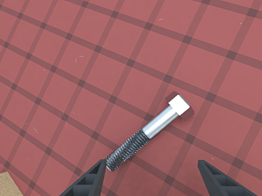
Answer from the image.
Prompt: What's the z-distance of the bolt at [150, 129] from the camera?
Response: 17.2 cm

Prompt: closer to camera: point [66, 83] or point [192, 146]?
Response: point [192, 146]

Prompt: What's the spatial distance between the bolt at [150, 129] and point [66, 83]?
Response: 12.2 cm

Prompt: depth of point [178, 24]
Response: 19.8 cm

Prompt: point [186, 63] vs point [68, 69], which is further away
Response: point [68, 69]

Prompt: So how far is point [172, 191] from point [186, 63]?
Response: 12.7 cm

Prompt: What's the straight distance from point [68, 69] over to point [192, 146]?
Response: 16.7 cm

Prompt: Measured from the camera, is point [172, 191] farther than point [100, 91]? Return a boolean.
Response: false

